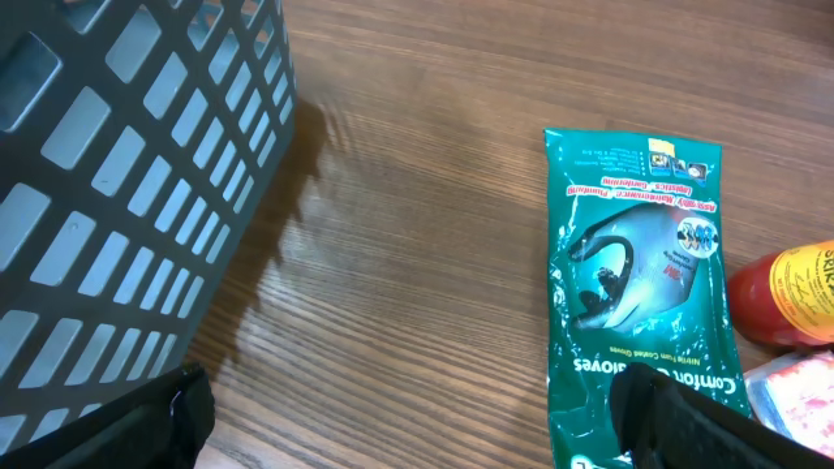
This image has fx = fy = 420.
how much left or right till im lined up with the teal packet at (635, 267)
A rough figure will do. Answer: right by 16cm
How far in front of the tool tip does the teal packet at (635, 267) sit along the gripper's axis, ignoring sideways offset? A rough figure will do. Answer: 19cm
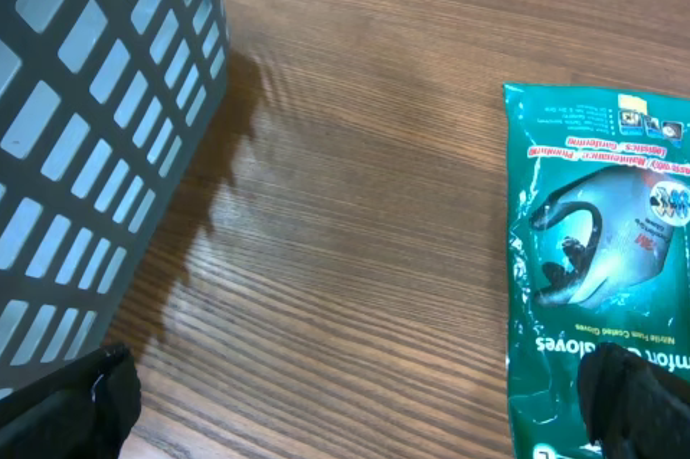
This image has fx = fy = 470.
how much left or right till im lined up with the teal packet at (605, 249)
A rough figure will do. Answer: right by 15cm
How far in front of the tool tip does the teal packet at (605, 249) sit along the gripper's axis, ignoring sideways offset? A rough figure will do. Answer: 19cm
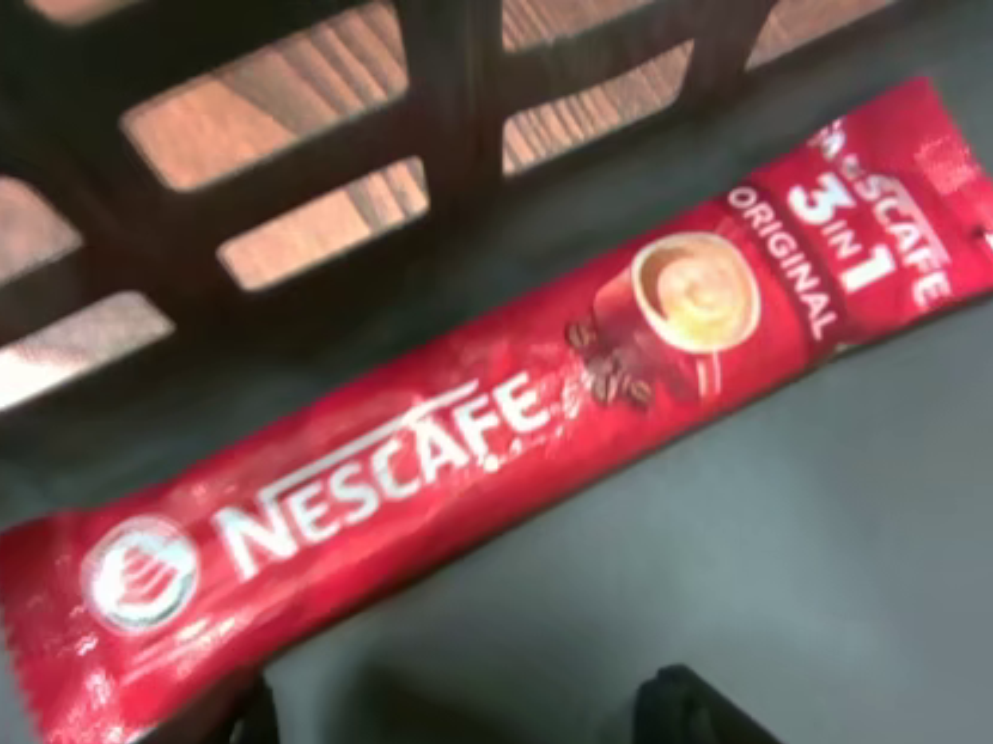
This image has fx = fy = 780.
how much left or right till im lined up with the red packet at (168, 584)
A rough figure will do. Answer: left by 4cm
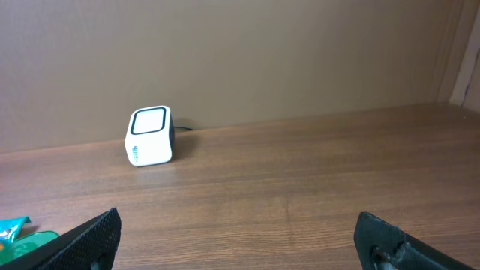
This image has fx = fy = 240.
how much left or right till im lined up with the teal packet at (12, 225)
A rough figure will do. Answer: left by 34cm
